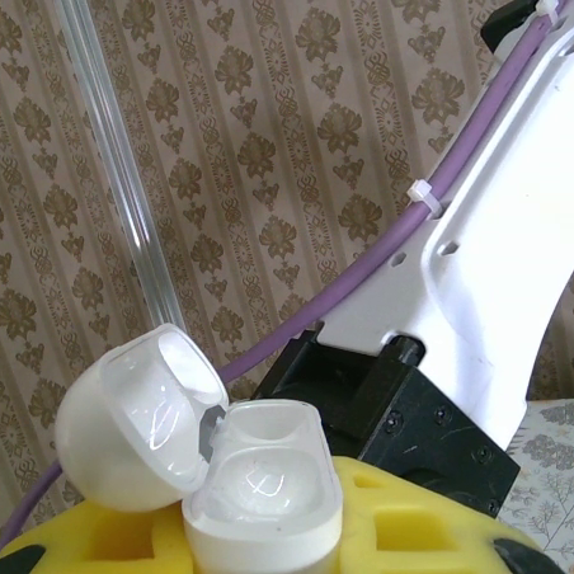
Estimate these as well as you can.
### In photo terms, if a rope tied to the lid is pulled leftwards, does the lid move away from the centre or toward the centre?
away from the centre

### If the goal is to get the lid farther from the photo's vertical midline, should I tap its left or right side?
right

